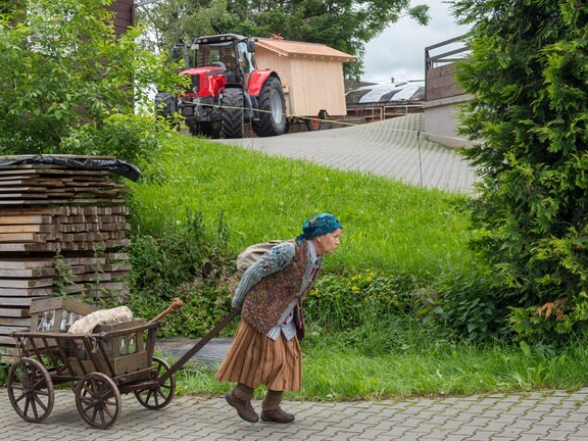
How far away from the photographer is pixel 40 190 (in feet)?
28.7

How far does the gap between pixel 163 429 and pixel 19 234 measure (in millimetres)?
2808

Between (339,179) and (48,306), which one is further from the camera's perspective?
(339,179)

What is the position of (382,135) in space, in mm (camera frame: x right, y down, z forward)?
(2540, -2453, 28009)

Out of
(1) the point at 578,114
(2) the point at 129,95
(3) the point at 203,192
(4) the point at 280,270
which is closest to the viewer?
(4) the point at 280,270

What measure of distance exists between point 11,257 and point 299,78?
23.4 m

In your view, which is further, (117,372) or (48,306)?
(48,306)

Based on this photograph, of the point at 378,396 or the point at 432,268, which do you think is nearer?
the point at 378,396

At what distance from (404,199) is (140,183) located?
4.13 meters

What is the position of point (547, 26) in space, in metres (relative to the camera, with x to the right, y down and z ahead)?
(2.17, -1.67, 8.37)

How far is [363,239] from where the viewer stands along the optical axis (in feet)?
38.5

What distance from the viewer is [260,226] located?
12892 millimetres

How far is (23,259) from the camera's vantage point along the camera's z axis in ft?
29.5

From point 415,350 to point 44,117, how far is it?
17.0 feet

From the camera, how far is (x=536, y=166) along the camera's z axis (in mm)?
8230

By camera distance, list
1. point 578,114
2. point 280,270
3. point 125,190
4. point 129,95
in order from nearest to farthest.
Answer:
1. point 280,270
2. point 578,114
3. point 125,190
4. point 129,95

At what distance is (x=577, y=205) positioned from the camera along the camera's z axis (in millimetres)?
8213

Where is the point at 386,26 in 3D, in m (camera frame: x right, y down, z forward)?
(4.51, -9.50, 47.57)

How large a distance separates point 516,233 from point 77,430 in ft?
13.0

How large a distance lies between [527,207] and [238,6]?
127ft

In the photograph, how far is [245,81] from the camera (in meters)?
27.5

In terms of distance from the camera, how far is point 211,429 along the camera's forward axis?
683 cm

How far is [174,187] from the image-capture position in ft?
50.8
